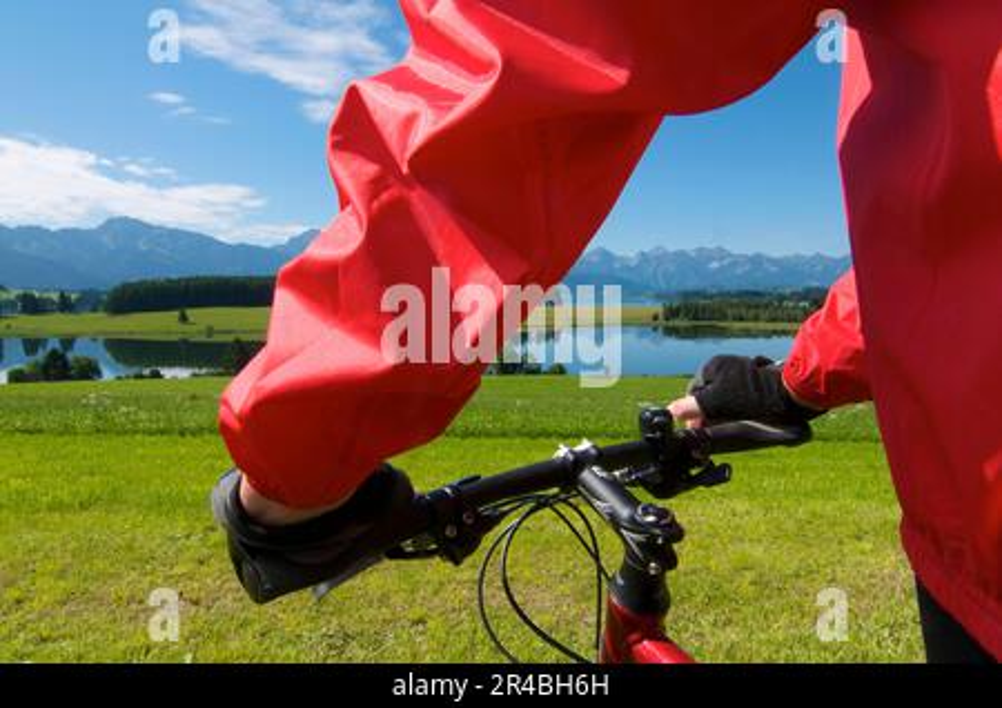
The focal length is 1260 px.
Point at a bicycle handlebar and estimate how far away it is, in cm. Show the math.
Position in the image: (571, 468)
Opposite edges: (397, 526), (807, 428)
Apparent span = sqrt((807 - 397)^2 + (526 - 428)^2) = 422 px
True span: about 41.2 cm
Distance from the camera = focal length * true span / apparent span = 1260 * 41.2 / 422 = 123.0 cm
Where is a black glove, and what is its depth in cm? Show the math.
Position in the image: (747, 392)
Opposite edges: (693, 379), (822, 413)
Apparent span = sqrt((822 - 693)^2 + (413 - 379)^2) = 133 px
True span: about 14.8 cm
Distance from the camera = focal length * true span / apparent span = 1260 * 14.8 / 133 = 140.2 cm
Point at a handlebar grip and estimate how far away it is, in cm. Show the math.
Position in the image: (747, 437)
Opposite edges: (686, 435), (811, 435)
Apparent span = 811 - 686 = 125 px
True span: about 13.3 cm
Distance from the camera = focal length * true span / apparent span = 1260 * 13.3 / 125 = 134.1 cm
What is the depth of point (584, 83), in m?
0.790
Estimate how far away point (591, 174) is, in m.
0.819
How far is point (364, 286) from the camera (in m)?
0.793
